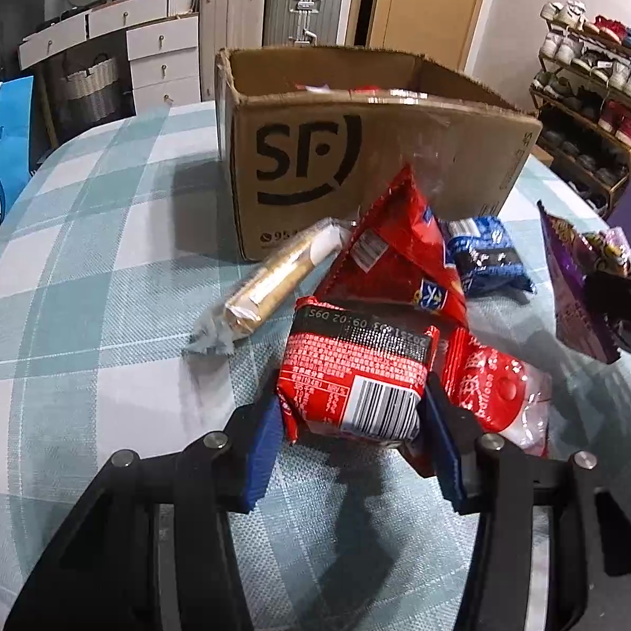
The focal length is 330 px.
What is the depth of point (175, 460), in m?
0.069
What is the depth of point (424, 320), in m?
0.161
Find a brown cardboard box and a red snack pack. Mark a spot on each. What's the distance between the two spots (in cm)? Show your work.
Brown cardboard box: at (309, 156), depth ≈ 14.6 cm
Red snack pack: at (353, 372), depth ≈ 10.5 cm
Offset in the image plane ≈ 9.4 cm
Depth offset = 14.6 - 10.5 = 4.1 cm
Straight-line distance = sqrt(offset in the image plane^2 + depth offset^2) = sqrt(9.4^2 + 4.1^2) = 10.3 cm
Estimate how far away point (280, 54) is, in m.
0.210
